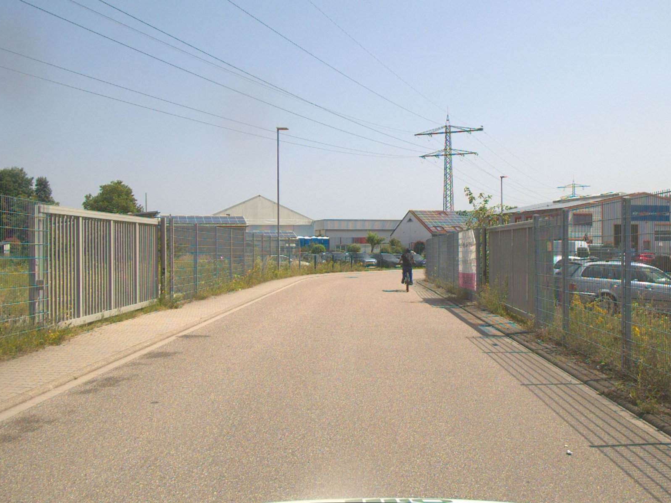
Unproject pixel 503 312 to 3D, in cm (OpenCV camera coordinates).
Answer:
(399, 138, 1590)

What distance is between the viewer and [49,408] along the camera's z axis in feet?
21.5

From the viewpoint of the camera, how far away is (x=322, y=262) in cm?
4508

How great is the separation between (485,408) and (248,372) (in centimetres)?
308

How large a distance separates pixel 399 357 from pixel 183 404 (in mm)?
3789

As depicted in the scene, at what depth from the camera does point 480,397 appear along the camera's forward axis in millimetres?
7101

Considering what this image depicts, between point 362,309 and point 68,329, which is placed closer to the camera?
point 68,329

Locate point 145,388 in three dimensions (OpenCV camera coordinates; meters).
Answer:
(-2.03, 1.40, 7.34)

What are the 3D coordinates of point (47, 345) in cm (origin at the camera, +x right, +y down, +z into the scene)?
(-414, 129, 992)

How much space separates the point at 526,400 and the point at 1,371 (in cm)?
603

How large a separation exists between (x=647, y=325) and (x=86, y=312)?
951 cm

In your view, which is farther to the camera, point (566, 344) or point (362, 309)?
point (362, 309)

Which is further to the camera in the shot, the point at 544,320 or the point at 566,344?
the point at 544,320

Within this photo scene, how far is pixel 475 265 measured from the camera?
64.2 feet

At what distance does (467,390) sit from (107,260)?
8701 millimetres

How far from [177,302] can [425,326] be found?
21.0ft

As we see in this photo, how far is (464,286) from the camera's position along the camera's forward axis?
21.8 meters

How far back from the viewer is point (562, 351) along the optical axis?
384 inches

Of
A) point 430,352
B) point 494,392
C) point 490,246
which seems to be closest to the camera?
point 494,392

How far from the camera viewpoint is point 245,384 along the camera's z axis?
7659 millimetres

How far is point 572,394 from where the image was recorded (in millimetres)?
7223

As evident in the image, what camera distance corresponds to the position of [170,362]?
911 cm

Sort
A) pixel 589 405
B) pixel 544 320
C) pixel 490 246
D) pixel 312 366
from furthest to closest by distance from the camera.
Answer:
pixel 490 246 > pixel 544 320 > pixel 312 366 > pixel 589 405
